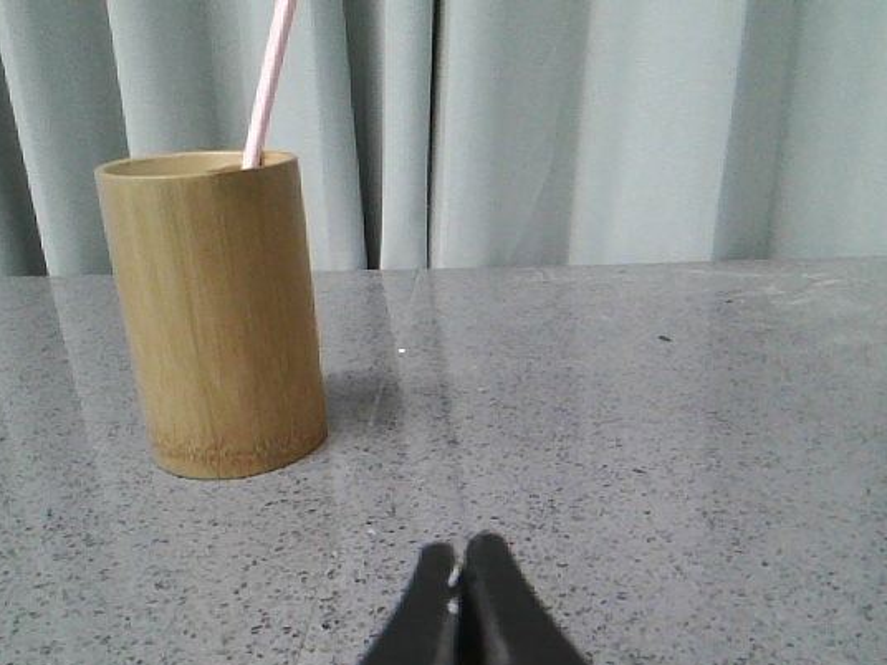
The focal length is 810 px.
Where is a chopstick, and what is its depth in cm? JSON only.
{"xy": [267, 85], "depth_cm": 36.8}
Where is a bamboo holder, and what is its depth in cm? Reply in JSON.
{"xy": [217, 316], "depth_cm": 32.0}
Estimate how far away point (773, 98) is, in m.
0.66
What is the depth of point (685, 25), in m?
0.62
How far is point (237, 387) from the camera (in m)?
0.34
